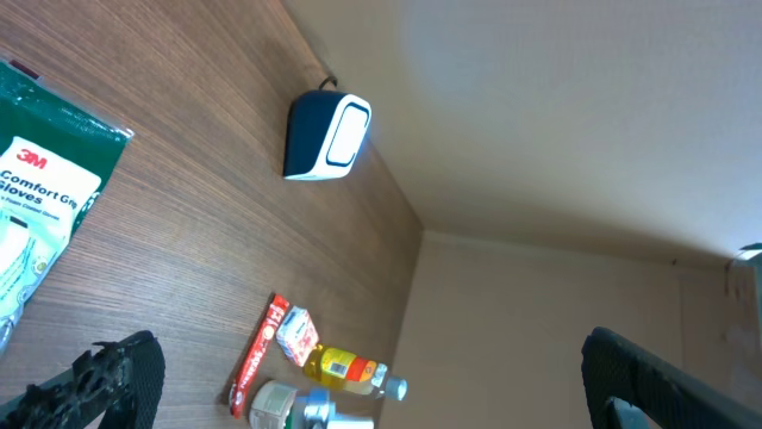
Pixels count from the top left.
Does the long green glove package appear on the left or right relative to the tool tip? Easy: left.
my fingertips and the white barcode scanner, less than 0.7 m apart? True or false? true
Tool tip moves 0.5 m along its heading. Still short of the long green glove package afterwards? True or false? false
